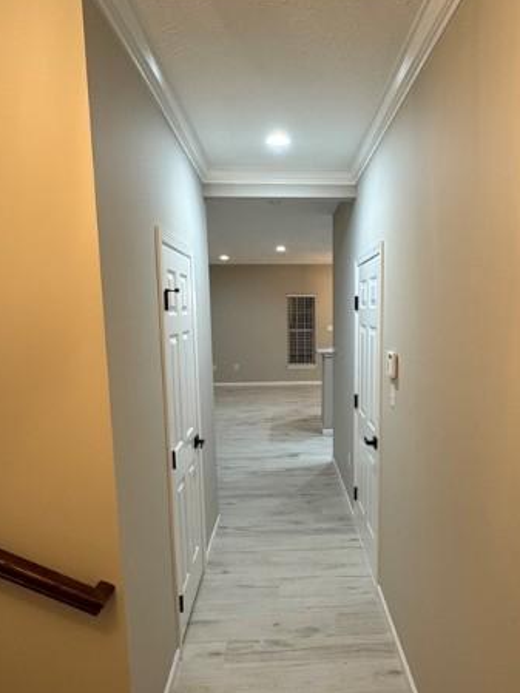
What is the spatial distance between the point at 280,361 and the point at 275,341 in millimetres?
442

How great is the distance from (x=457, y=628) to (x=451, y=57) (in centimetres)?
183

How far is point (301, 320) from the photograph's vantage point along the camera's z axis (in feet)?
34.3

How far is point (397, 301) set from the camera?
2.31 metres

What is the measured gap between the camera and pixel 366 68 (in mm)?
2072

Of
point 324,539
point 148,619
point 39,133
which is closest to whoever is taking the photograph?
point 39,133

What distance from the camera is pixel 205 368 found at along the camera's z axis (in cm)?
363

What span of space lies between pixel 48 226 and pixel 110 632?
1300 millimetres

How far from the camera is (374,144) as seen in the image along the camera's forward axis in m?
2.82

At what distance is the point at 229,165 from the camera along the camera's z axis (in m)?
3.58

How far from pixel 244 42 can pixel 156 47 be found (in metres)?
0.34

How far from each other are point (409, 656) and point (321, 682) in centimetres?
42

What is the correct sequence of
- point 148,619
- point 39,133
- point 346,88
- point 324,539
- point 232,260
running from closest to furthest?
point 39,133 < point 148,619 < point 346,88 < point 324,539 < point 232,260

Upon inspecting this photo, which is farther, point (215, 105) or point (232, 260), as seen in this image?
point (232, 260)

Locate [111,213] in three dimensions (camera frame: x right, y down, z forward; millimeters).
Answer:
(-465, -421, 1659)

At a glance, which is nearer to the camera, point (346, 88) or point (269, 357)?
point (346, 88)

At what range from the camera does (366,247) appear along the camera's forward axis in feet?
10.4

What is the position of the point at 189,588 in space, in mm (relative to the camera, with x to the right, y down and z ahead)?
(-379, 1356, 2658)

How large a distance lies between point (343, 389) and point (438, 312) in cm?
282

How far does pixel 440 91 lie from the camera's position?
1.64 m

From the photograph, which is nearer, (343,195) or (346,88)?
(346,88)

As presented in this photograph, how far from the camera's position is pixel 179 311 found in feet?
8.96

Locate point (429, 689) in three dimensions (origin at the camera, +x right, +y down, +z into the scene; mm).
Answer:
(670, 1346, 1745)
